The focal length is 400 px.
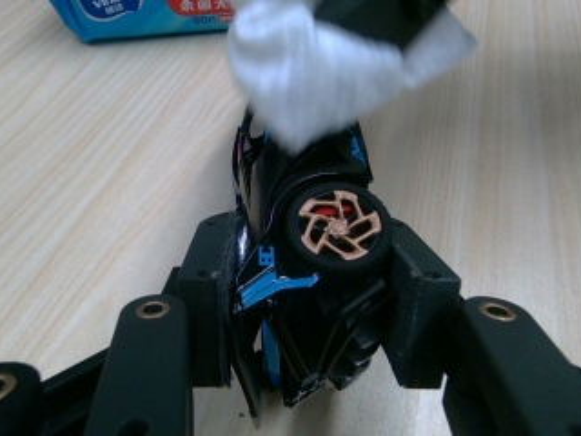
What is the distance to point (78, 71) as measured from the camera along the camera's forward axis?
0.725 feet

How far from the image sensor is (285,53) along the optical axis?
2.97 inches

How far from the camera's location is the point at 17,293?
141mm

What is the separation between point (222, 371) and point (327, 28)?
0.07 meters

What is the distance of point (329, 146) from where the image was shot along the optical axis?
0.09 m

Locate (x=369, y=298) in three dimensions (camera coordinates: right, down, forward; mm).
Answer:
(15, 16, 79)

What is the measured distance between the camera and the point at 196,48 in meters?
0.23

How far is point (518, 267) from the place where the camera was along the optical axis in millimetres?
152

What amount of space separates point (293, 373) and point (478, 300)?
0.04 meters

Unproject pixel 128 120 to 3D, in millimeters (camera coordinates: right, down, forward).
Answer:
(-83, -50, 197)

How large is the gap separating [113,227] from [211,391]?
79 millimetres

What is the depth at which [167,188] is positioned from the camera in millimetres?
171

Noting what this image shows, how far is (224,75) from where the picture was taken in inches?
8.64

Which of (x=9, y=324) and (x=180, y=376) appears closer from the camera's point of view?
(x=180, y=376)

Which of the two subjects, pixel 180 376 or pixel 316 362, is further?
pixel 316 362

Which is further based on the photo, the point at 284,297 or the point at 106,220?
the point at 106,220

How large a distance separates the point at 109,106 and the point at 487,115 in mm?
194

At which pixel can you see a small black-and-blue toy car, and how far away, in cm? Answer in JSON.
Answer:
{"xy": [307, 246], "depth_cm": 7.6}
